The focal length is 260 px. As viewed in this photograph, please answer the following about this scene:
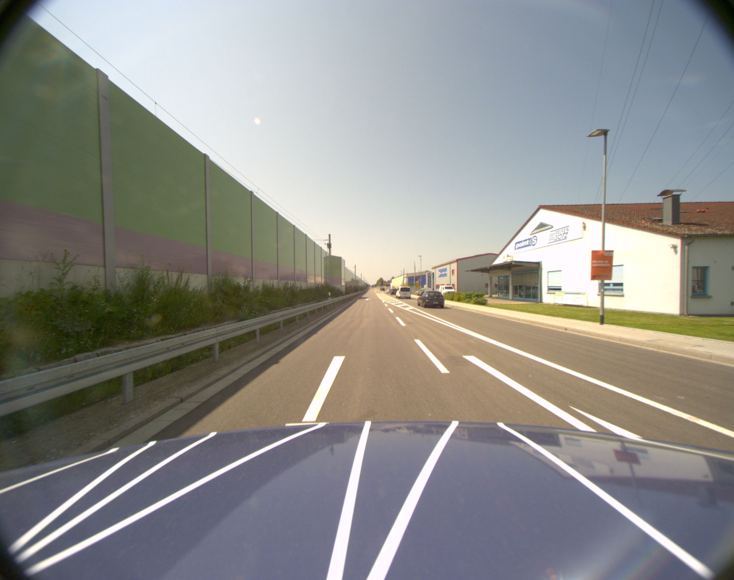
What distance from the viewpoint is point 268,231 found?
15695mm

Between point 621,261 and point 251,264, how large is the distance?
21631 mm

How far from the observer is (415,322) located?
12563 millimetres

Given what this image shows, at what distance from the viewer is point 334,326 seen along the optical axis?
11.7m

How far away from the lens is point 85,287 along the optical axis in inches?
223

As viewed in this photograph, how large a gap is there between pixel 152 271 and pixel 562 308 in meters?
22.0

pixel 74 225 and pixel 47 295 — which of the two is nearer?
pixel 47 295

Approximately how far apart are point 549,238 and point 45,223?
27.8 metres

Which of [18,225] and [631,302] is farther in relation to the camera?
[631,302]

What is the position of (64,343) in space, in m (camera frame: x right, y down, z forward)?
(-5.31, 0.88, 4.50)

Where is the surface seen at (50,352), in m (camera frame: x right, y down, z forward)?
(-5.24, 0.98, 4.25)

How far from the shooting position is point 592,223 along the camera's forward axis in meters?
17.7

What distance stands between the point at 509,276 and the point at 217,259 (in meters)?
30.9

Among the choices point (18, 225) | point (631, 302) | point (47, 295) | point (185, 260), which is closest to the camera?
point (18, 225)

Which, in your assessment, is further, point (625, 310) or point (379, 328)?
point (625, 310)

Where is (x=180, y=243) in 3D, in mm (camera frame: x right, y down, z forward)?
(-6206, -1626, 8509)

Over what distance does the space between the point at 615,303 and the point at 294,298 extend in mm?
20513

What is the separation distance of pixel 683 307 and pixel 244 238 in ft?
72.2

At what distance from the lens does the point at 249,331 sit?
23.0 ft

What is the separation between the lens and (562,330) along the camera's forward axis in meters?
10.1

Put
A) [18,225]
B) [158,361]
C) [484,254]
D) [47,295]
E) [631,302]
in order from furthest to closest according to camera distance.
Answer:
[484,254], [631,302], [47,295], [18,225], [158,361]

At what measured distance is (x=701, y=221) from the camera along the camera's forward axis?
616 inches

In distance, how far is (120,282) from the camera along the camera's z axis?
647 centimetres
